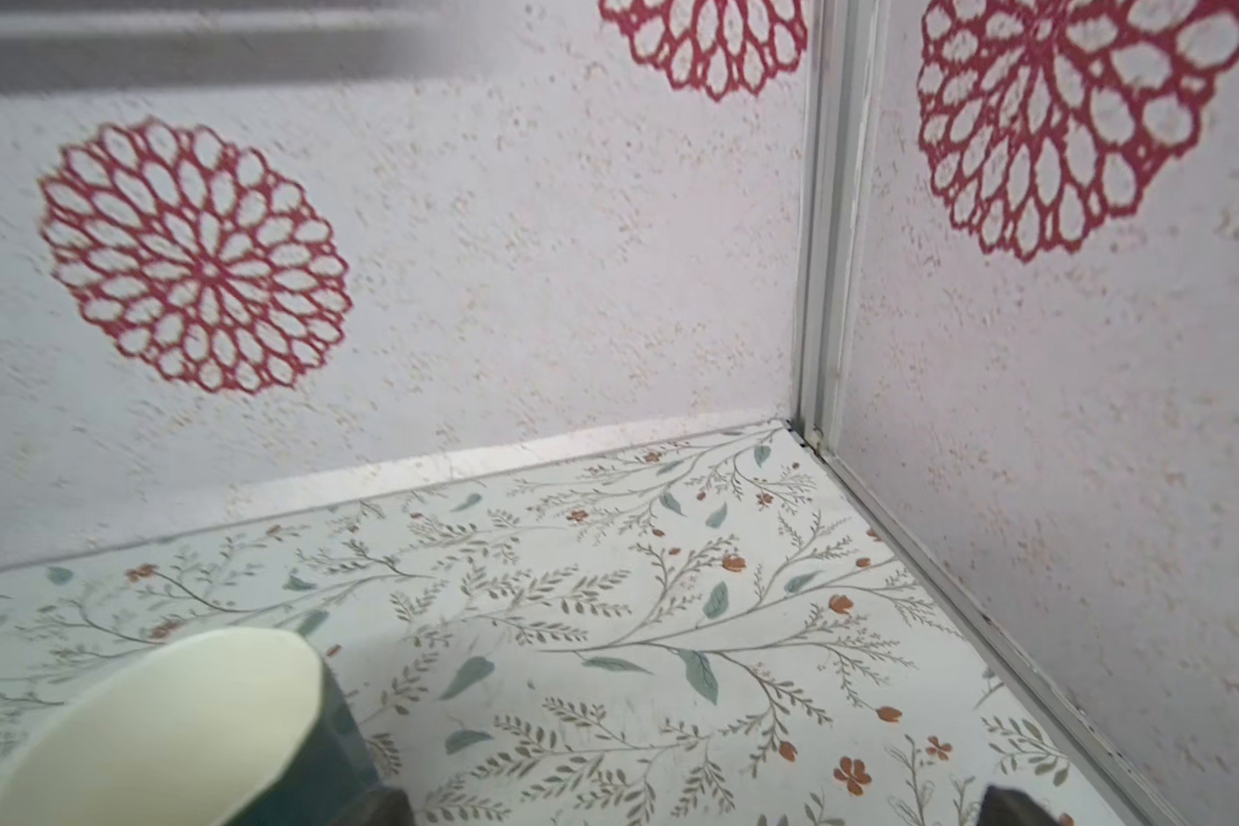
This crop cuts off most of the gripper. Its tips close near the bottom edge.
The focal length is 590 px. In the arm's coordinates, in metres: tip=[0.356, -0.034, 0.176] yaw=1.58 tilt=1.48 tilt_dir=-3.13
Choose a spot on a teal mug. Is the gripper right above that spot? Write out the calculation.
Teal mug: at (190, 774)
Going straight down, the gripper lands: below the picture
Offset right in the picture ≈ -0.177 m
Offset up in the picture ≈ 0.071 m
Picture right, in the arm's axes = (cos(yaw), sin(yaw)) = (cos(1.58), sin(1.58)) = (-0.009, 1.000)
Picture up, in the arm's axes = (-sin(yaw), cos(yaw)) = (-1.000, -0.009)
Move = offset right × picture right + offset up × picture up = -0.177 × (-0.009, 1.000) + 0.071 × (-1.000, -0.009) = (-0.069, -0.178) m
New position = tip + move = (0.356, -0.034) + (-0.069, -0.178) = (0.287, -0.212) m
Length of the move = √((-0.069)² + (-0.178)²) = 0.191 m
Lined up (within 0.02 m)? 0.191 ≥ 0.02, so no
